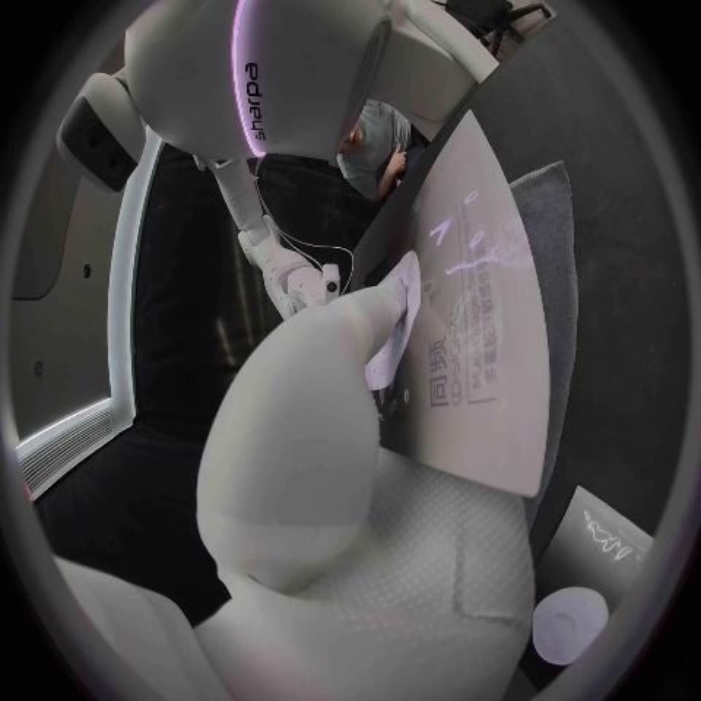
[INFO] deeper of pixel (227, 178) and pixel (336, 187): pixel (336, 187)
[INFO] pixel (282, 175) camera depth: 96.4 cm
[INFO] viewer distance to pixel (313, 167): 102.3 cm
[INFO] camera-to-pixel (307, 216) distance: 97.9 cm
[INFO] camera-to-pixel (352, 230) distance: 105.0 cm
[INFO] straight-line distance pixel (227, 178) to pixel (282, 175): 82.7 cm
[INFO] viewer distance to pixel (304, 225): 97.0 cm
